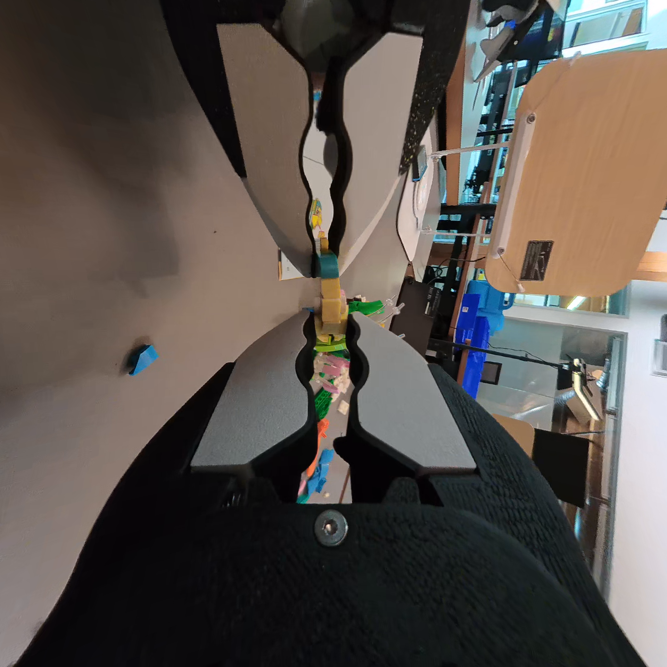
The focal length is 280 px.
Please determine how far apart the spot at pixel (193, 319) and the spot at pixel (603, 33) are. Give it in inches.
267.5 in.
In this picture, how far from the camera is the spot at pixel (432, 494) (inches)?
2.4 in.
Is the spot at pixel (339, 109) in front of the spot at pixel (193, 319), as seen from the camera?
Yes.
What's the camera's distance to the spot at pixel (10, 242) (inches)?
3.9 in.
